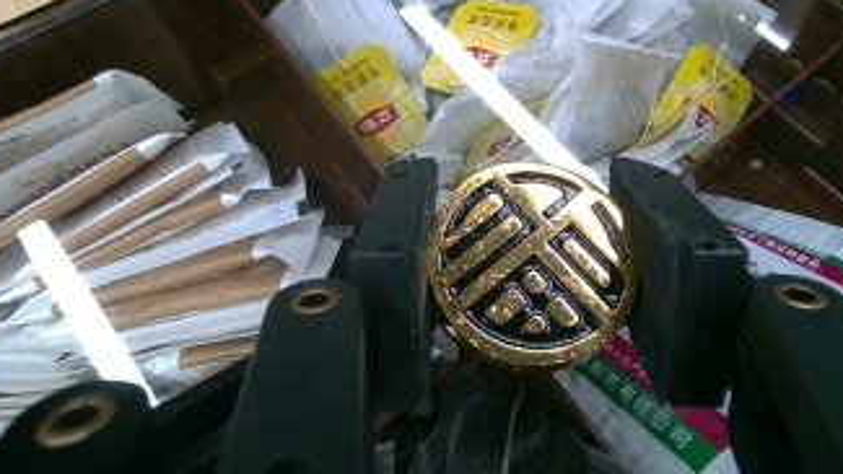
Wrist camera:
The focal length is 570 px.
<question>From this photo, how wide is the round black-and-gold disc? (Unit: centimetres) Round it. Leave out the unit.</question>
<answer>3</answer>
<question>Give me the range from the camera to the round black-and-gold disc. (Unit: centimetres) Round it. Leave out the unit.</question>
<answer>8</answer>
